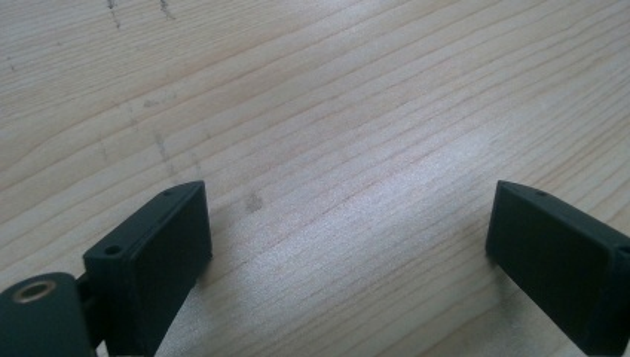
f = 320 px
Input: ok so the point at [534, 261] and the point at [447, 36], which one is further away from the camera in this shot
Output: The point at [447, 36].
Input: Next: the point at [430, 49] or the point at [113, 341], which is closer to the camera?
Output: The point at [113, 341].
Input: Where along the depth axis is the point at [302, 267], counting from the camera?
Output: 0.103 m.
